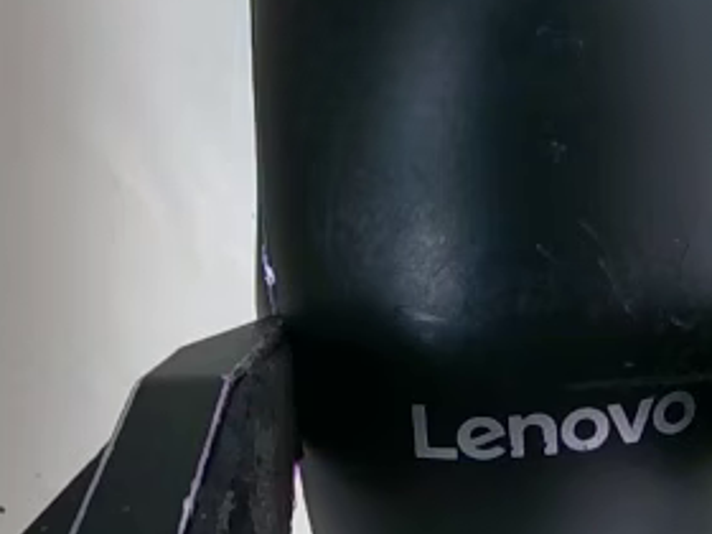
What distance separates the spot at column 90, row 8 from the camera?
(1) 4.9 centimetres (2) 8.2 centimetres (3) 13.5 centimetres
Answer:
3
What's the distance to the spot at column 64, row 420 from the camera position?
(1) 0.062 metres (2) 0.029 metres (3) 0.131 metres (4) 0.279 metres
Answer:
3
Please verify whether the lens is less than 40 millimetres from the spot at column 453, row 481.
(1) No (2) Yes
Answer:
1
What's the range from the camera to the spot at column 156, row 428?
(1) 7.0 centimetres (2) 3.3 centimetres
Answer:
1
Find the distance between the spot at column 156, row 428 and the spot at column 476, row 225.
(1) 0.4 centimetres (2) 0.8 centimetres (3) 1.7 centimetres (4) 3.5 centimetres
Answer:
4
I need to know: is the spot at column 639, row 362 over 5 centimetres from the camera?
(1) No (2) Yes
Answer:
2
